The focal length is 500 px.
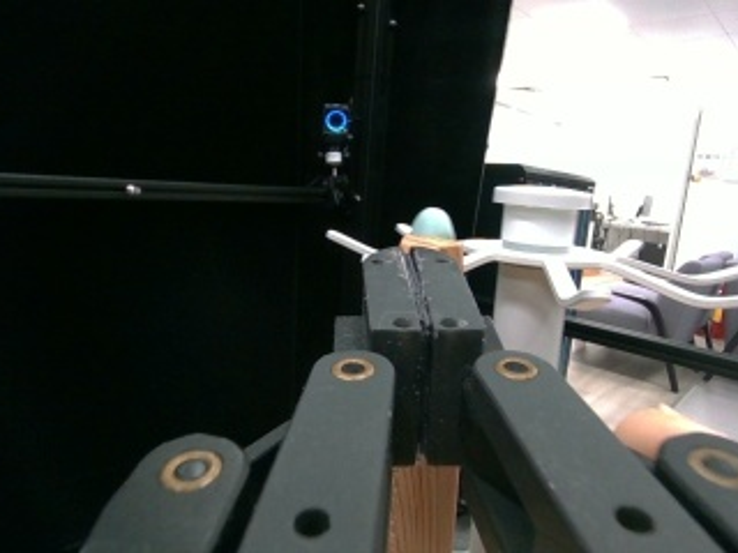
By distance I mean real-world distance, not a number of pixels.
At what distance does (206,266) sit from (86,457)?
1.628 feet

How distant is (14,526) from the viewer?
3.422 feet

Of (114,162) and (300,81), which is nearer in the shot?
(114,162)

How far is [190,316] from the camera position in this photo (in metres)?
1.21

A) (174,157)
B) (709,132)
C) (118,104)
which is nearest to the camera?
(118,104)

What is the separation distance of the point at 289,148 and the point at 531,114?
4.24 meters

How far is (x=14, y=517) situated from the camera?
1036 mm

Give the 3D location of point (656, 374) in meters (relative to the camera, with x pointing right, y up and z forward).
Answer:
(1.816, -0.620, 3.124)

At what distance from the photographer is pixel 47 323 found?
100.0cm

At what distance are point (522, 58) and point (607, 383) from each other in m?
3.28

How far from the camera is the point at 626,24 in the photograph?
4.30m

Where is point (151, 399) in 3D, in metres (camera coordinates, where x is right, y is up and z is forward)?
(-0.513, -0.291, 1.186)

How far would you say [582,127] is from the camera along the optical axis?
4.96 metres

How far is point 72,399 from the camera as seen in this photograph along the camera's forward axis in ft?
3.50

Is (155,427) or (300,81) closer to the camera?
(155,427)

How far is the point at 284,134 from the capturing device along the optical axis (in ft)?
4.31

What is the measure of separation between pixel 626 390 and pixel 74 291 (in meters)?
2.84
